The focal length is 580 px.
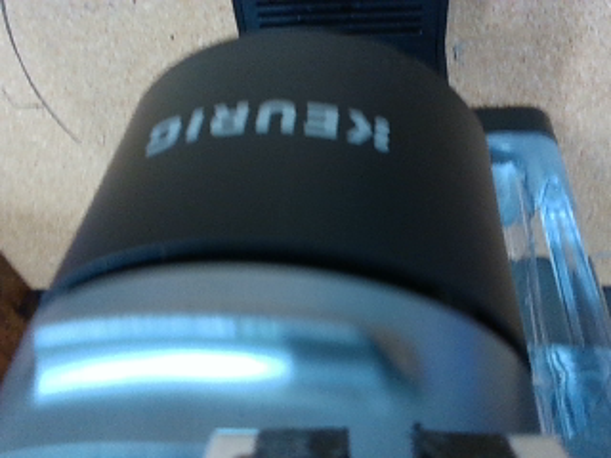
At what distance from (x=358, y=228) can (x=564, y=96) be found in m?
0.333

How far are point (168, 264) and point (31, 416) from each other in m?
0.032

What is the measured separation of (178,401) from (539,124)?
35.8 centimetres

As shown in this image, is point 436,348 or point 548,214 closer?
point 436,348

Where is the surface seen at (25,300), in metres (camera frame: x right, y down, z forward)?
(-0.301, 0.075, 0.611)

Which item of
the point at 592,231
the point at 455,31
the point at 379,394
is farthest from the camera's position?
the point at 592,231

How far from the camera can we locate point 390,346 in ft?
0.306

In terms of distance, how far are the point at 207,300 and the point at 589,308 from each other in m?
0.278

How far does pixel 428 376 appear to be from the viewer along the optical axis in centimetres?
9.6

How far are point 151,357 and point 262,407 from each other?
0.057 ft

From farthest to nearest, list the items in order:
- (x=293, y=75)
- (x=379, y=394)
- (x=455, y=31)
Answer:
(x=455, y=31), (x=293, y=75), (x=379, y=394)

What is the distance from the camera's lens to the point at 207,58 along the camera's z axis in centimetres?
15.3

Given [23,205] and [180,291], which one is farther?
[23,205]

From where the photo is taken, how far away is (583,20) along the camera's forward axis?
0.349 m

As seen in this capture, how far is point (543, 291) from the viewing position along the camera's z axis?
33.4cm

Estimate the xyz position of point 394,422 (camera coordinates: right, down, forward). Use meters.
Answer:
(0.012, 0.029, 0.088)

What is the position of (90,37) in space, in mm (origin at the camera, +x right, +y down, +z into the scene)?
(-147, -125, 386)

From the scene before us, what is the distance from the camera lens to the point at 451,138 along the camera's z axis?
147mm

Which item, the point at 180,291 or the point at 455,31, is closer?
the point at 180,291

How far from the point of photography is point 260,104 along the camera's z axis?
0.133 metres

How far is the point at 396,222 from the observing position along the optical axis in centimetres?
11.5

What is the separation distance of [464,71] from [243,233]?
0.314m

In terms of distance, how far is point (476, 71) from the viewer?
38.1cm
